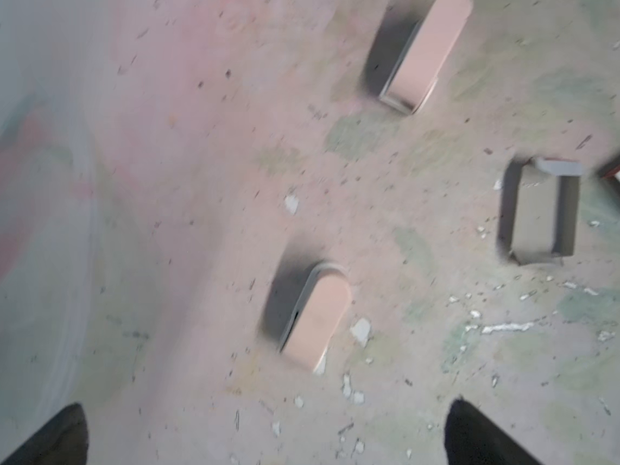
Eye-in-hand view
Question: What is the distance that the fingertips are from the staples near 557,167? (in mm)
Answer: About 256 millimeters

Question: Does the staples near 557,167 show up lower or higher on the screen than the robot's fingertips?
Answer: Higher

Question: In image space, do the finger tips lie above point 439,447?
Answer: Yes

